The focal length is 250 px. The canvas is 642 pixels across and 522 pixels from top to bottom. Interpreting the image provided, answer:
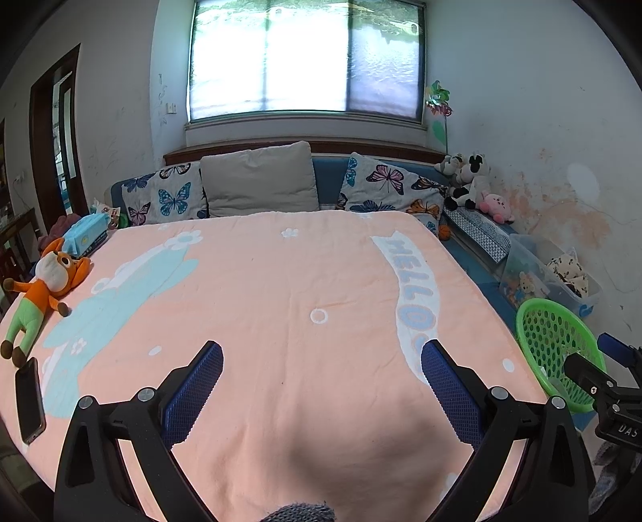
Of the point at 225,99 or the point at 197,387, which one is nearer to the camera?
the point at 197,387

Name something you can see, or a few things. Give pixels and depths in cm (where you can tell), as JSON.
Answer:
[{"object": "peach blanket", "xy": [289, 289], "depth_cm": 38.7}, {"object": "grey cushion", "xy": [259, 179], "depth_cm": 114.5}, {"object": "window", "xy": [307, 60]}, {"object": "orange plush fox", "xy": [40, 289]}]

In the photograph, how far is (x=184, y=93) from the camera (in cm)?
142.8

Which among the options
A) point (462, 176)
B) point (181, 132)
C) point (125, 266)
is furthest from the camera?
point (181, 132)

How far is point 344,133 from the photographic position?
5.872 feet

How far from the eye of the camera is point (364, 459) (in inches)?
7.05

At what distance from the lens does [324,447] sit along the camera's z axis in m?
0.190

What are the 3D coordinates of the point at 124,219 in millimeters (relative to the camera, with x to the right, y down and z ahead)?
(-1220, -340, 1162)

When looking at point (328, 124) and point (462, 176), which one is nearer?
point (462, 176)

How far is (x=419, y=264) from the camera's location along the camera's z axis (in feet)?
1.524

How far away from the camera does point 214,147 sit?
4.644 ft

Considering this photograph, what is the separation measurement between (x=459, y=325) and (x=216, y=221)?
1.974 feet

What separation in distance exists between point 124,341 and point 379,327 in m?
0.376

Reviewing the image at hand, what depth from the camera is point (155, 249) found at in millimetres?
489

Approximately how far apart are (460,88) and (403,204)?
1106mm

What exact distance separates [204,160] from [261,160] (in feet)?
1.081

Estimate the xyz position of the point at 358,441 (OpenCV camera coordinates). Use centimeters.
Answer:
(3.6, 16.0, 19.5)

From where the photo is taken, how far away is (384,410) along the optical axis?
223mm
